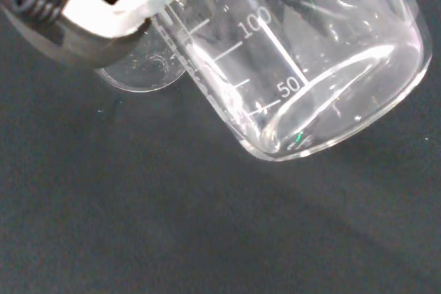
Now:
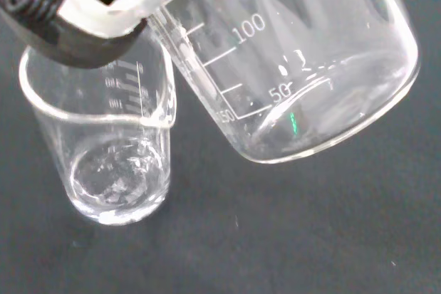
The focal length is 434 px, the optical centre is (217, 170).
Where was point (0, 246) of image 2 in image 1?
[21, 112]
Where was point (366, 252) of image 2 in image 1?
[397, 126]
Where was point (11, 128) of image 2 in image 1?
out of view
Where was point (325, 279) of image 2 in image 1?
[350, 153]
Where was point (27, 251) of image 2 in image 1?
[49, 118]
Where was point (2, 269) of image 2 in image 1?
[27, 135]
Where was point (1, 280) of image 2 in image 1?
[27, 146]
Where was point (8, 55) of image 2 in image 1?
out of view
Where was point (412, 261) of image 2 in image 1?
out of view
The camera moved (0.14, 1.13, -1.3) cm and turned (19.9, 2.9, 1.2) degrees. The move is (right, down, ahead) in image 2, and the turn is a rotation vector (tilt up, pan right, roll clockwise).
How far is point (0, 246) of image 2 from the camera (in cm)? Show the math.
Match in image 1: (21, 112)
Lens distortion: small
Without the rotation = (21, 112) rotated by (-19.9, -2.9, -1.2) degrees = (-9, 270)
Disparity in y = 270 - 246 = 24 px
Pixels from centre = 270 - 170 = 100 px
Depth = (focal length × move down - pixels from centre × move ahead) / disparity = (434 × 1.13 - 100 × (-1.3)) / 24 = (490.42 - (-130)) / 24 = 620.42 / 24 = 25.9 cm
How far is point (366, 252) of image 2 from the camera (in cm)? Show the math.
Match in image 1: (397, 126)
Lens distortion: small
Without the rotation = (397, 126) rotated by (-19.9, -2.9, -1.2) degrees = (376, 275)
Disparity in y = 275 - 252 = 23 px
Pixels from centre = 275 - 170 = 105 px
Depth = (focal length × move down - pixels from centre × move ahead) / disparity = (434 × 1.13 - 105 × (-1.3)) / 23 = (490.42 - (-136.5)) / 23 = 626.92 / 23 = 27.3 cm
